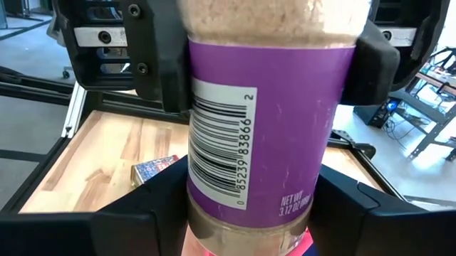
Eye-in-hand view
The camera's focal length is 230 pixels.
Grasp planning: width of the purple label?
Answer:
3.6 cm
